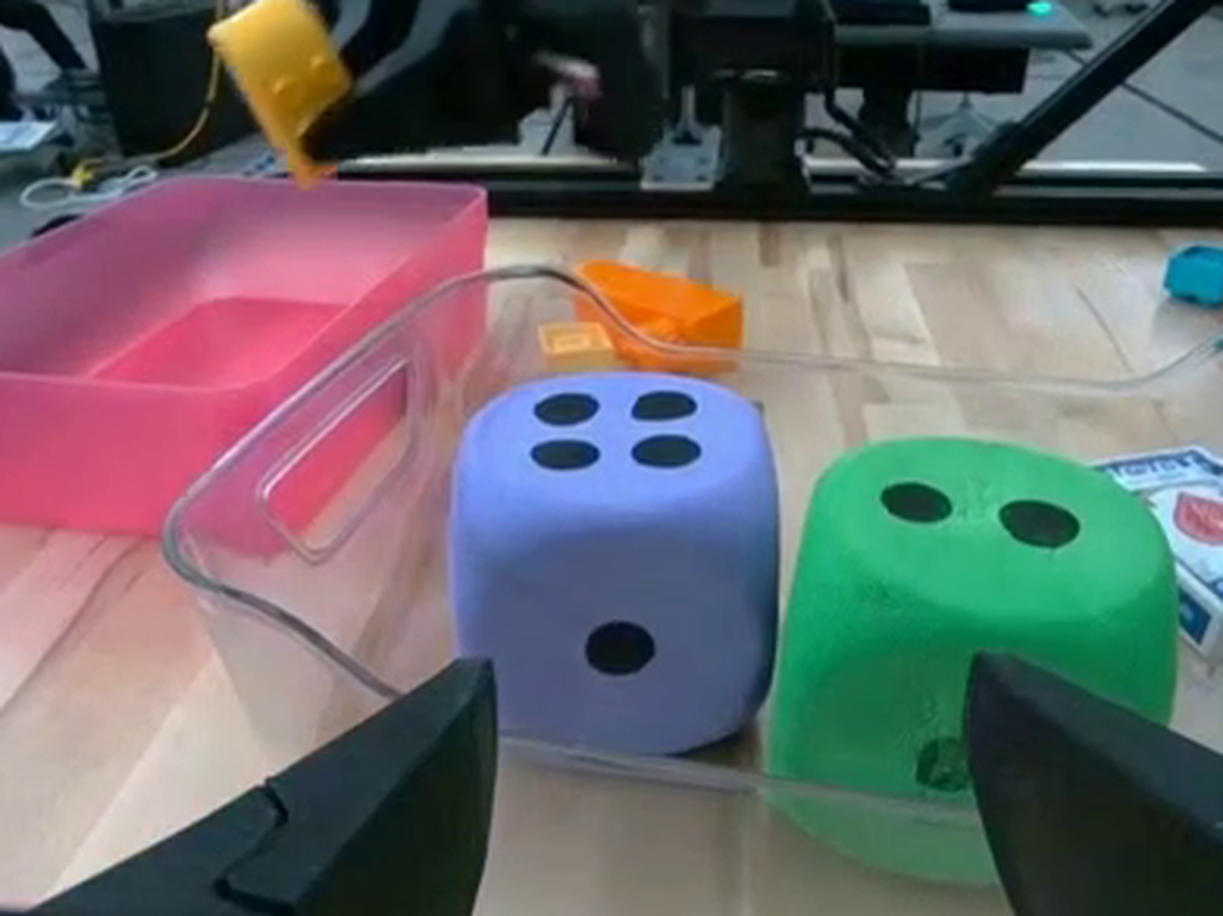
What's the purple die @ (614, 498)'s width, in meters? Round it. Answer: roughly 0.08 m
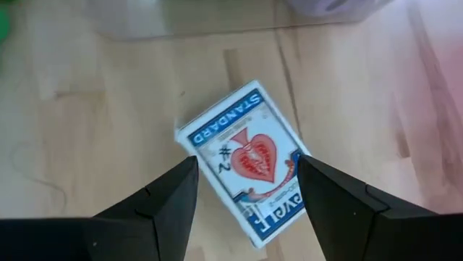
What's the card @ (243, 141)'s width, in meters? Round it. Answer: roughly 0.07 m
